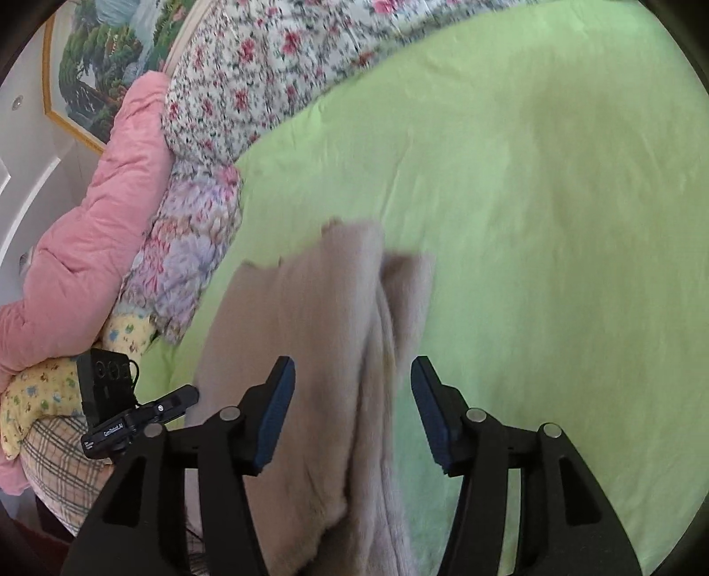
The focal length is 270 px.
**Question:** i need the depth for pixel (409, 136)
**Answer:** 28.1 cm

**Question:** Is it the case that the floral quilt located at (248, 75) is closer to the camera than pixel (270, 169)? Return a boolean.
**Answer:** True

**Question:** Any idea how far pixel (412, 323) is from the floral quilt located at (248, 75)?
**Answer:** 50.8 cm

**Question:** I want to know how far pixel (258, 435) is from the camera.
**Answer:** 7.0 cm

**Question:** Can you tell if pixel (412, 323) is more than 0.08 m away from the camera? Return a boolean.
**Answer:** True

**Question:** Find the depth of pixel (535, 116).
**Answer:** 17.4 cm

